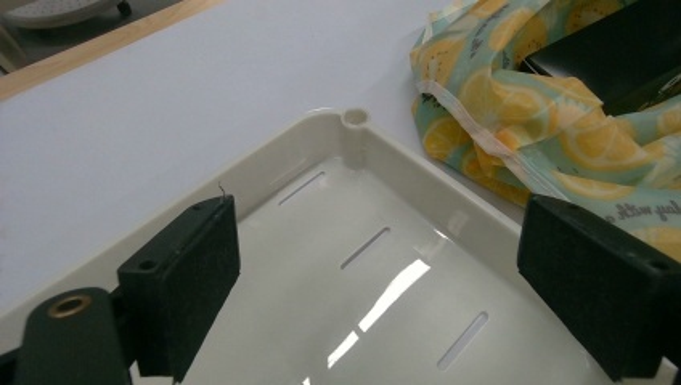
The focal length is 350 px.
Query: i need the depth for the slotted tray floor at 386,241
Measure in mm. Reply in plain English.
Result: The estimated depth of the slotted tray floor at 386,241 from the camera is 186 mm.
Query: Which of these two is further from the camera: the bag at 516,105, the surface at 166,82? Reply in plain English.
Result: Between the surface at 166,82 and the bag at 516,105, the one that lies farther from the camera is the surface at 166,82.
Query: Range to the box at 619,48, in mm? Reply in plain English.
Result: The box at 619,48 has a depth from the camera of 185 mm.
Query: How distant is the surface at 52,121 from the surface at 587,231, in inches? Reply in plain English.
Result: The distance of the surface at 587,231 from the surface at 52,121 is about 13.2 in.
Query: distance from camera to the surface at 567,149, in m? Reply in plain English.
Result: The surface at 567,149 is at a depth of 0.135 m.
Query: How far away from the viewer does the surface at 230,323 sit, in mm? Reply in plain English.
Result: The distance between the lens and the surface at 230,323 is 167 mm.
